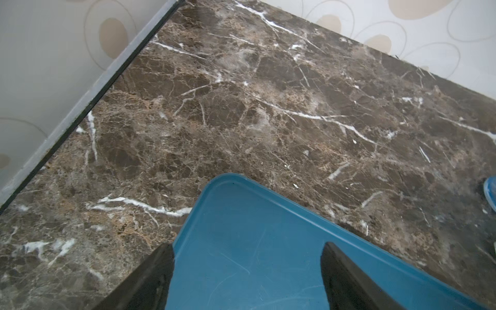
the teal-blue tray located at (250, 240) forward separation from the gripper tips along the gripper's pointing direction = 75 millimeters
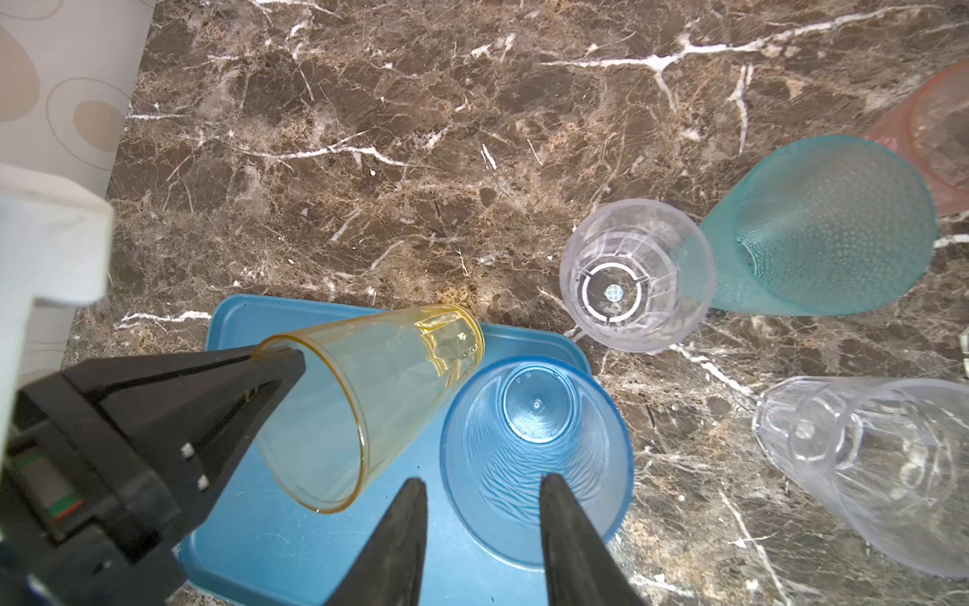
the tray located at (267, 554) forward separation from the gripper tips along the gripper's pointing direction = 127 millimeters
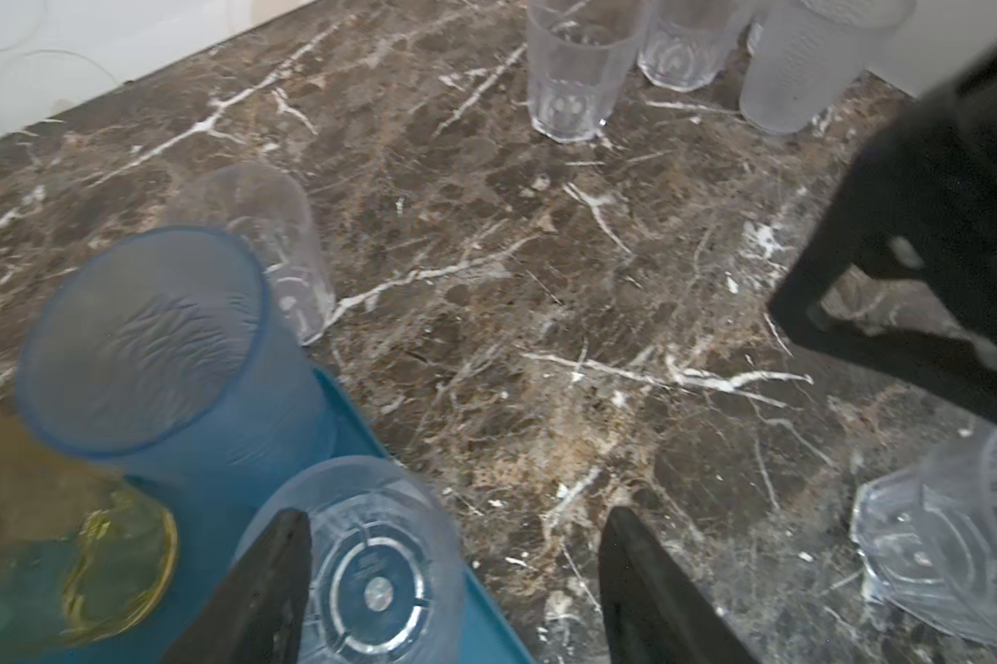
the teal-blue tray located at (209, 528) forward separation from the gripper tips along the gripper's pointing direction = 115 millimeters
